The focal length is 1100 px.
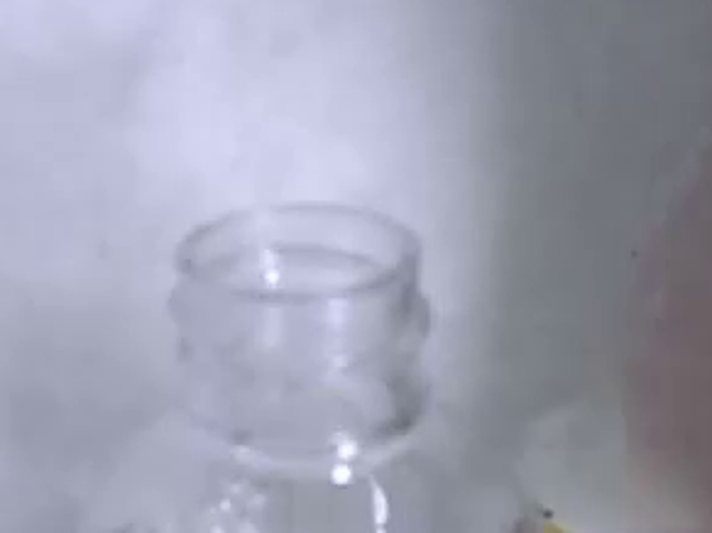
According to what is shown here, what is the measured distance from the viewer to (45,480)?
12.8 cm

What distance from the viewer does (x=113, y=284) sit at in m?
0.12

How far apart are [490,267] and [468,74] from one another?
0.02 metres

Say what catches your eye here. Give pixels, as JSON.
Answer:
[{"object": "uncapped clear bottle", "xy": [299, 353]}]

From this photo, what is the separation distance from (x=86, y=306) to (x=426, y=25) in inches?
1.92

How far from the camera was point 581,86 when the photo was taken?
0.412 ft

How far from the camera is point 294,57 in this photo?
0.401 feet

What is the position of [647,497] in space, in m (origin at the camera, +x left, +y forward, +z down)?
(-0.035, 0.135, 0.028)

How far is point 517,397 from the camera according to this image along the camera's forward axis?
0.13m

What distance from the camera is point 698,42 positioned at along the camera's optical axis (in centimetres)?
12.6

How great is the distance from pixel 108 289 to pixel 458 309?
0.04m

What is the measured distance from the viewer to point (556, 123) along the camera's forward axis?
4.97 inches

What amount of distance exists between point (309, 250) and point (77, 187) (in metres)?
0.03

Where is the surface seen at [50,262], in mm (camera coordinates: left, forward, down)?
(35, 124, -1)

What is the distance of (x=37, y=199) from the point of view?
0.402ft
